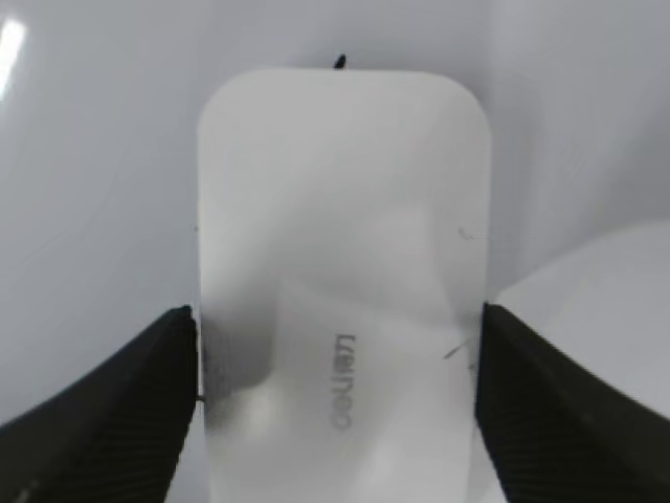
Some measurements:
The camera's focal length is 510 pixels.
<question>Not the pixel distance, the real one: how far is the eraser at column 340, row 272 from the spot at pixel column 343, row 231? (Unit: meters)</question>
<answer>0.009 m</answer>
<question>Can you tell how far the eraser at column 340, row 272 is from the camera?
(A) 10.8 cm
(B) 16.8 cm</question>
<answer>(A) 10.8 cm</answer>
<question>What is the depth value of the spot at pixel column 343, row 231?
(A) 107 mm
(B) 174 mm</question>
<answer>(A) 107 mm</answer>
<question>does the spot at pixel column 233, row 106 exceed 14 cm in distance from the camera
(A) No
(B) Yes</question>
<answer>(A) No</answer>
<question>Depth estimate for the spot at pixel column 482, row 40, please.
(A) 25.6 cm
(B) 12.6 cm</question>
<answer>(B) 12.6 cm</answer>
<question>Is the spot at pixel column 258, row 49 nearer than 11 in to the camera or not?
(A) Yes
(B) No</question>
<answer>(A) Yes</answer>
